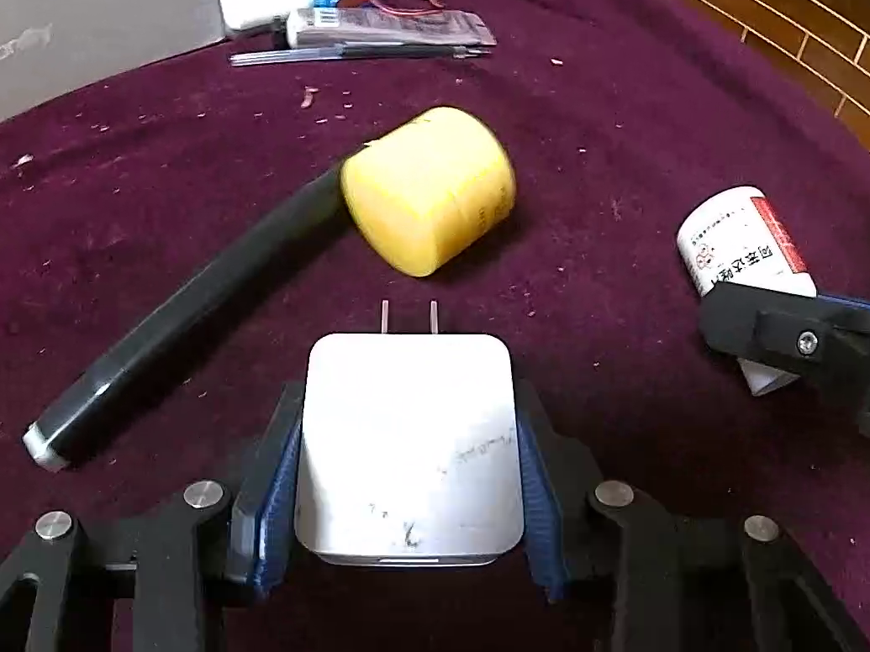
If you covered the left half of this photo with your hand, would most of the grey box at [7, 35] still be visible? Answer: No.
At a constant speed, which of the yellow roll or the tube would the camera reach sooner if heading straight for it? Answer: The yellow roll.
